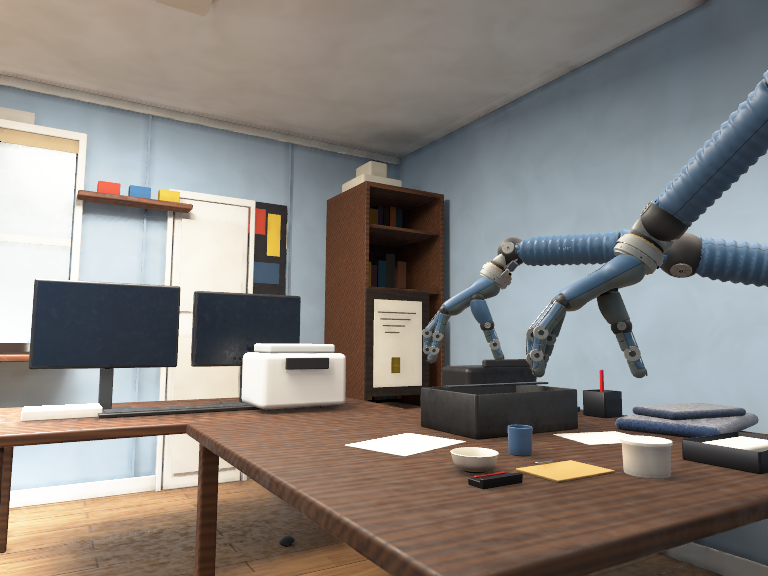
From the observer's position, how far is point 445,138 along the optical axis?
4.753 metres

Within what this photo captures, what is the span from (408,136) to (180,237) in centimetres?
206.8

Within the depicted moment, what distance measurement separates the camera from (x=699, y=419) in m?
2.203

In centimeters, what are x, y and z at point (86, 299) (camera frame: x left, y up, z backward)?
(149.2, -5.8, -278.6)

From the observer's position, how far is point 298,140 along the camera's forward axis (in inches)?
189.17

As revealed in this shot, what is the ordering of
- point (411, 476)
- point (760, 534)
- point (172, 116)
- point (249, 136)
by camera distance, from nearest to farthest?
point (411, 476) → point (760, 534) → point (172, 116) → point (249, 136)

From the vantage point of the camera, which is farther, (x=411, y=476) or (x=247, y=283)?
(x=247, y=283)

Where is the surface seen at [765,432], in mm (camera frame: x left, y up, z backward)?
(-1734, -657, -2525)

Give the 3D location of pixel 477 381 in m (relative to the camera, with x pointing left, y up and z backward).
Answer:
(-0.475, -0.475, -2.819)

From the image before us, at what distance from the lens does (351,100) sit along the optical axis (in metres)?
4.086

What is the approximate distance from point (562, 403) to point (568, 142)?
203.1 centimetres

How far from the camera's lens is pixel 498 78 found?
372.7cm

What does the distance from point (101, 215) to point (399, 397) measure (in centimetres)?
272.3

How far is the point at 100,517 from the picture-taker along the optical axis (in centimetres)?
340.2

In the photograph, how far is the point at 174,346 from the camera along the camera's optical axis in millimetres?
2985

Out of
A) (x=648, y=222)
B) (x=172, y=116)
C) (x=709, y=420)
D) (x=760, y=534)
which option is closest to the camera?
(x=648, y=222)

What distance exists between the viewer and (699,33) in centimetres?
289.3

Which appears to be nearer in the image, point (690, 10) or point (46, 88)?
point (690, 10)

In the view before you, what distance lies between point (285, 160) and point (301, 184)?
24.1 cm

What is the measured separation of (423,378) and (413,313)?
0.512 meters

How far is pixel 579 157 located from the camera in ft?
11.535

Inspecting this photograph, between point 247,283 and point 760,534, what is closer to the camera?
point 760,534

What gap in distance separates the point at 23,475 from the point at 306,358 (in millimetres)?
2268
